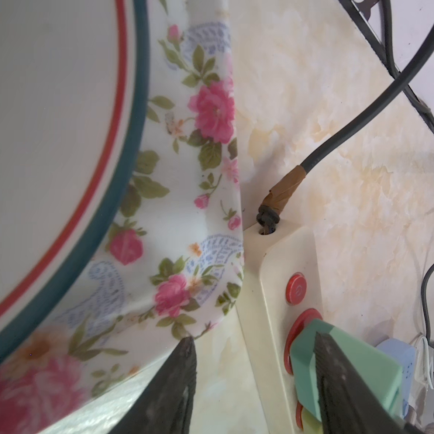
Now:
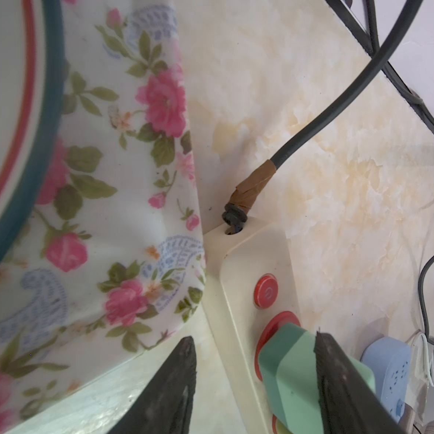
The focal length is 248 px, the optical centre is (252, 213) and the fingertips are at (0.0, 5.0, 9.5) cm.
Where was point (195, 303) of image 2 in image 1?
[233, 297]
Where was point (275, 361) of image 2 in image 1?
[307, 353]
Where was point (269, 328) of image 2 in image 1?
[297, 323]
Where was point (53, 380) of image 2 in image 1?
[116, 364]
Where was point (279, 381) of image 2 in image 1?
[312, 371]
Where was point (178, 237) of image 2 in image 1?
[219, 236]
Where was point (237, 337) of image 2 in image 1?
[270, 331]
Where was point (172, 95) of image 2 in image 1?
[222, 104]
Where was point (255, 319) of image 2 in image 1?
[286, 314]
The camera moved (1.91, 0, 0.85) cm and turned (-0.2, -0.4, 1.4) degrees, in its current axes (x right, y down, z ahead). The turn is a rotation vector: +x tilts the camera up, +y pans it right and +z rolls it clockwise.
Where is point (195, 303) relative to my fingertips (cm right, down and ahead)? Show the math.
Same point in image 1: (233, 297)
Lens distortion: small
With the camera's turn undone = (233, 297) rotated by (0.2, 0.4, -1.4) degrees = (237, 296)
Disparity in x = 237 − 195 = 42 px
Pixels from centre = 237 − 252 = -15 px
Depth = (focal length × move right − pixels from centre × move ahead) ÷ disparity = (248 × 1.91 − (-15) × 0.85) ÷ 42 = (473.68 − (-12.75)) ÷ 42 = 486.43 ÷ 42 = 11.6 cm
Right of the camera ≈ -2.7 cm
Down from the camera ≈ 3.9 cm
From the fingertips = (right, down, depth) − fingertips = (-2.7, 3.9, 11.6) − (0.0, 5.0, 9.5) = (-2.7, -1.1, 2.1) cm
Between the fingers? no
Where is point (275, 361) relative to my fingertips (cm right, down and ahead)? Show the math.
Same point in image 1: (307, 353)
Lens distortion: small
With the camera's turn undone = (307, 353) rotated by (0.2, 0.4, -1.4) degrees = (312, 351)
Disparity in x = 312 − 275 = 37 px
Pixels from centre = 312 − 252 = 60 px
Depth = (focal length × move right − pixels from centre × move ahead) ÷ disparity = (248 × 1.91 − 60 × 0.85) ÷ 37 = (473.68 − 51) ÷ 37 = 422.68 ÷ 37 = 11.4 cm
Right of the camera ≈ 1.1 cm
Down from the camera ≈ 6.4 cm
From the fingertips = (right, down, depth) − fingertips = (1.1, 6.4, 11.4) − (0.0, 5.0, 9.5) = (1.1, 1.4, 1.9) cm
Between the fingers? no
